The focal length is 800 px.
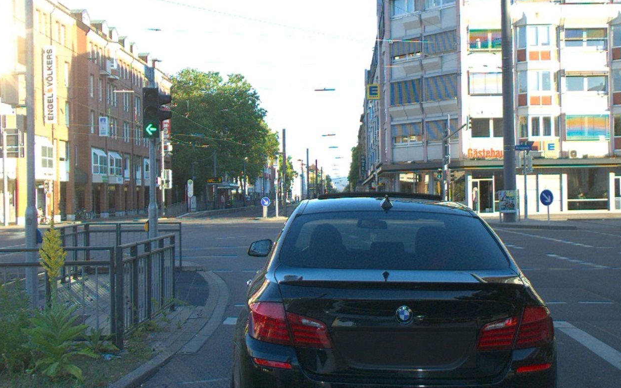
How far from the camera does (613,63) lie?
56906 mm

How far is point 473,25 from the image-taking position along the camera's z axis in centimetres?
5653

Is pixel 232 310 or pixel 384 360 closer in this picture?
pixel 384 360

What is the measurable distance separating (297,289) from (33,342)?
3885 mm

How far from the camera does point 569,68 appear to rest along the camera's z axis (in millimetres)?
56727

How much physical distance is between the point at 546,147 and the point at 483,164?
454 cm

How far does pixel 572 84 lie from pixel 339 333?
6262cm

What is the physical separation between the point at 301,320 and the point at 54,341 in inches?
132

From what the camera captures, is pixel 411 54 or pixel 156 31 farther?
pixel 411 54

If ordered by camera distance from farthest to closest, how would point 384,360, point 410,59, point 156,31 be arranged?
point 410,59, point 156,31, point 384,360

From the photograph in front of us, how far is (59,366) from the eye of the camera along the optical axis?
6368mm

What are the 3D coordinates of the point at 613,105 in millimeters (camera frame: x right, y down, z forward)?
(21437, -5974, 56967)

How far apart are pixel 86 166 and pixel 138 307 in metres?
70.2

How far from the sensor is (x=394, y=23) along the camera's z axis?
60760 mm

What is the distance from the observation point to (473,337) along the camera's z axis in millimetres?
3897

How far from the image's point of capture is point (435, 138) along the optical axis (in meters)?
58.0

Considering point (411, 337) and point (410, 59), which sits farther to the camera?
point (410, 59)

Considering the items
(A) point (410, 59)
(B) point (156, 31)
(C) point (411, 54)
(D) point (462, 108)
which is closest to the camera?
(B) point (156, 31)

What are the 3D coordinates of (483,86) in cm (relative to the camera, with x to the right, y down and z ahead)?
(1212, -720, 5656)

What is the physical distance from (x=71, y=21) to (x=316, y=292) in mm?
70617

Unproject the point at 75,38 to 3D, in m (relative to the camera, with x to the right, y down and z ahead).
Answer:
(-21.78, -13.72, 74.41)

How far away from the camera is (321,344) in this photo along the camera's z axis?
392 centimetres

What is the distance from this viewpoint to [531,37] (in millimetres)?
56443
